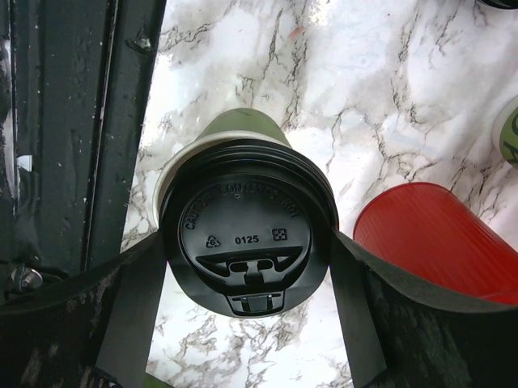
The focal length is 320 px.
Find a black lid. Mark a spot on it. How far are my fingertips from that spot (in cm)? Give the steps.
Where the fingertips would meet: pixel (248, 237), depth: about 14.9 cm
Black lid: pixel (248, 212), depth: about 13.8 cm
Forward = object depth - fingertip depth = 13.8 - 14.9 = -1.1 cm
Right of the fingertips: about 0.1 cm
Down from the fingertips: about -1.3 cm
Distance = sqrt(forward^2 + right^2 + down^2) = sqrt((-1.1)^2 + 0.1^2 + (-1.3)^2) = 1.7 cm
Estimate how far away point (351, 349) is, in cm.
11.2
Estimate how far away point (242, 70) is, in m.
0.238
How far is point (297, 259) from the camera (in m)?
0.149
